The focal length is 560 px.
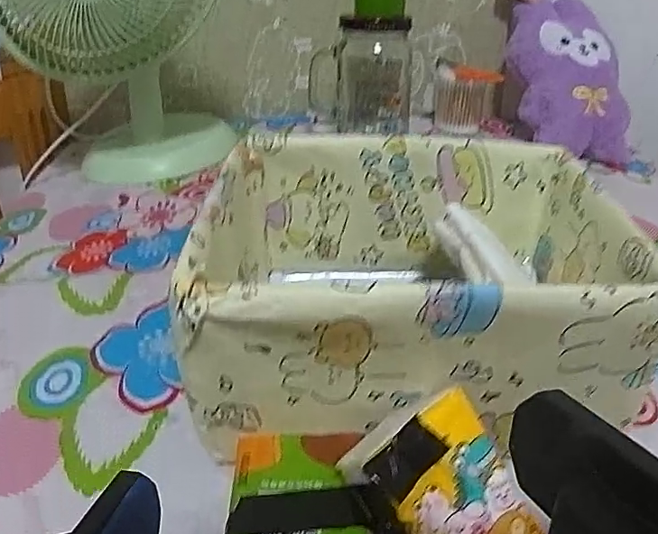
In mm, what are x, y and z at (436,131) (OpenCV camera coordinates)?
(124, -161, 633)

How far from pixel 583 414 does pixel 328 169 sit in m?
0.255

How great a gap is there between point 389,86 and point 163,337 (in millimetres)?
341

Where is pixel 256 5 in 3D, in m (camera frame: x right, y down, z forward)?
(-0.090, -0.312, 0.607)

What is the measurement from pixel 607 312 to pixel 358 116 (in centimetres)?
39.9

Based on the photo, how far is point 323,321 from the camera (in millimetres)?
185

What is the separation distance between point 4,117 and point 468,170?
1.930 feet

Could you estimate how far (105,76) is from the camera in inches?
17.64

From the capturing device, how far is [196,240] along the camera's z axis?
21.5 cm

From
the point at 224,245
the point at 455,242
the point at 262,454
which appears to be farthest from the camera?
the point at 455,242

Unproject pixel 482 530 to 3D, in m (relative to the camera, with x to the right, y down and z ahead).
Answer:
(0.053, 0.093, 0.175)

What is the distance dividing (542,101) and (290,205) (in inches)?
14.54

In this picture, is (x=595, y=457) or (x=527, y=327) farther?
(x=527, y=327)

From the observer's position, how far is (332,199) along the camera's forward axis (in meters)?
0.325

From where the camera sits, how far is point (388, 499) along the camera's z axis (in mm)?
172

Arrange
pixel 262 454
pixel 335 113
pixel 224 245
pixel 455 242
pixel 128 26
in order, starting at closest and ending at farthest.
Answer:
1. pixel 262 454
2. pixel 224 245
3. pixel 455 242
4. pixel 128 26
5. pixel 335 113

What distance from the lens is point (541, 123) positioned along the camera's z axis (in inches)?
22.10

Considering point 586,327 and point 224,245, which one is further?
point 224,245

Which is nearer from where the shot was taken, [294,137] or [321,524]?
[321,524]

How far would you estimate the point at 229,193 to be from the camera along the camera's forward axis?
265 millimetres

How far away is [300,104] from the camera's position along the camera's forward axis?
2.213ft

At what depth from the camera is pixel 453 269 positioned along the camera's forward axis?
0.344m

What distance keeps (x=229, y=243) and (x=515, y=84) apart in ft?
1.589
